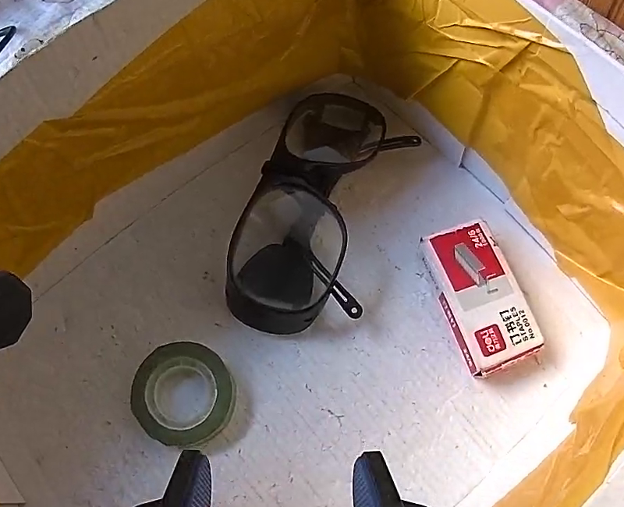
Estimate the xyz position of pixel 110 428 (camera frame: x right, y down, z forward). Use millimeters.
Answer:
(-96, 81, 203)

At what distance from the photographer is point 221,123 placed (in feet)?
0.82

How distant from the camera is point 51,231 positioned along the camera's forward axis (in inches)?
8.40

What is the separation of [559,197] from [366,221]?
0.10 meters

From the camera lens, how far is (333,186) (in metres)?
0.25

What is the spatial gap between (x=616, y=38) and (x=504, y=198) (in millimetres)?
245

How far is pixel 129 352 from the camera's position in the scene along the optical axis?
0.22m

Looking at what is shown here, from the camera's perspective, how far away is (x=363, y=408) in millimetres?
207

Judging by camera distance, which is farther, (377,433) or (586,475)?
(377,433)

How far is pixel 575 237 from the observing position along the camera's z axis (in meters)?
0.21

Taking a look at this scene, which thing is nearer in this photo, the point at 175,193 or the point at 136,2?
the point at 136,2

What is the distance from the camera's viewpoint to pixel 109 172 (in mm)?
219

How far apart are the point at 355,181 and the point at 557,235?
0.11m

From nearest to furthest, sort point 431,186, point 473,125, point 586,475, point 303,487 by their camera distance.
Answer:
point 586,475, point 303,487, point 473,125, point 431,186

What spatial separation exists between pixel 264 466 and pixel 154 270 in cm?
11.3

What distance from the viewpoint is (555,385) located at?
20.8 cm

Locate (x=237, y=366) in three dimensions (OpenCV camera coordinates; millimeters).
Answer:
(-34, 52, 216)

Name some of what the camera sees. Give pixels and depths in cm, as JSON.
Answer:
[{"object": "foam box", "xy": [155, 6], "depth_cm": 17.5}, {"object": "staple box", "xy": [491, 298], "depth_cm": 21.3}]
